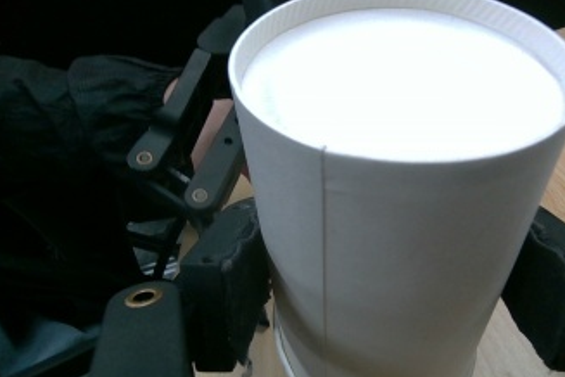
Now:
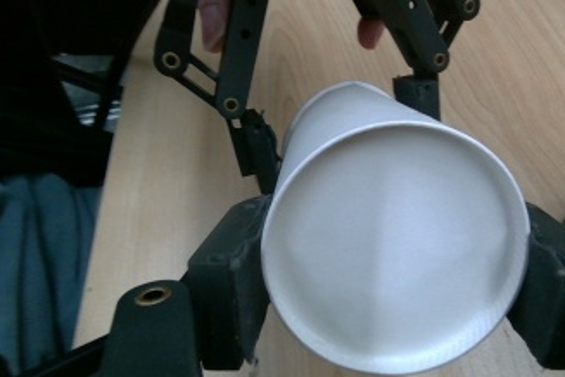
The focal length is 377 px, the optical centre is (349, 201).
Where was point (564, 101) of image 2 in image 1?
[552, 199]
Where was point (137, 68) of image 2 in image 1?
[192, 224]
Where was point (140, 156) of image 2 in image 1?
hidden
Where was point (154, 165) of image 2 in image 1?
hidden
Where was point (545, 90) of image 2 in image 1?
hidden
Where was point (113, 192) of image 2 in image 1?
hidden
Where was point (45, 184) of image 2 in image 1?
hidden
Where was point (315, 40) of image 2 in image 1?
hidden
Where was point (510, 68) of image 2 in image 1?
hidden
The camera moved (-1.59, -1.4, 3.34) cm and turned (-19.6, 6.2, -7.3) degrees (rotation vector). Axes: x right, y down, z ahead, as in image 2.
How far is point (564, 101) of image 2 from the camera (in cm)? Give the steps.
In image 1: (552, 199)
Lens distortion: small
Corrected for the turn = (552, 199) rotated by (19.6, -6.2, 7.3) degrees = (517, 93)
Disparity in x = 517 - 564 = -47 px
Pixels from centre = 517 - 349 = 168 px
Depth = (focal length * move right - pixels from centre * move ahead) / disparity = (377 * (-1.59) - 168 * 3.34) / (-47) = (-599.43 - 561.12) / (-47) = -1160.55 / (-47) = 24.7 cm
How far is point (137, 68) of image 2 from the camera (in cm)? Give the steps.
In image 1: (192, 224)
Lens distortion: small
Corrected for the turn = (192, 224) rotated by (19.6, -6.2, 7.3) degrees = (139, 64)
Disparity in y = 64 - 68 = -4 px, too small to triangulate
Depth by eye ~ 30.5 cm
